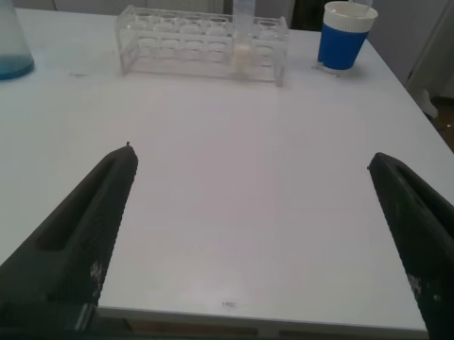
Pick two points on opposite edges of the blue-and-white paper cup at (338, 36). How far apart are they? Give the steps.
Real span ≈ 6.3 cm
Opposite edges: (322, 35), (364, 40)
Span in pixels = √((364 - 322)² + (40 - 35)²) = 42 px
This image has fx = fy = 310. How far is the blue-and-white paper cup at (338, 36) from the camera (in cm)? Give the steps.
Depth = focal length · real span / span in pixels = 310 · 6.3 / 42 = 46.5 cm
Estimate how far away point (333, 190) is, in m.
0.307
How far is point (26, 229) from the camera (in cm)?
25.6
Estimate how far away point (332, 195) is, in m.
0.301
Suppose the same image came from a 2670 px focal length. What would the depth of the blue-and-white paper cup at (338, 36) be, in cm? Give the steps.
Depth = focal length · real span / span in pixels = 2670 · 6.3 / 42 = 400.5 cm
